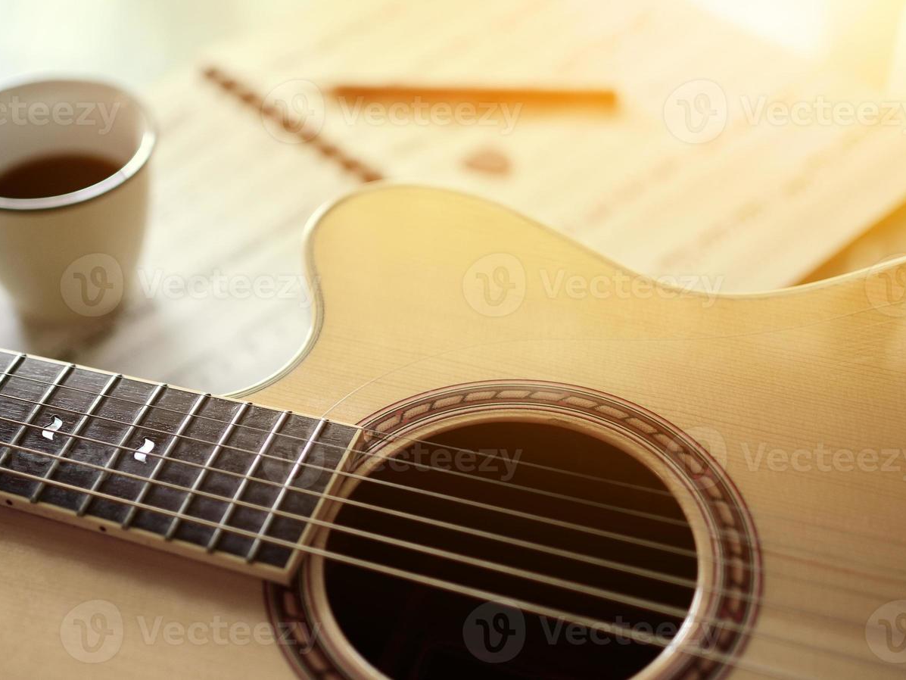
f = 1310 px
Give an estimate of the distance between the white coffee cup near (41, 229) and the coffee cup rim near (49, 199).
12 millimeters
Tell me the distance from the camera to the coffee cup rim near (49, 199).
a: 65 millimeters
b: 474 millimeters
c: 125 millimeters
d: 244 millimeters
b
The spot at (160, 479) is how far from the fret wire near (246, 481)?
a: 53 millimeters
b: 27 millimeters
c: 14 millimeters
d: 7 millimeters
b
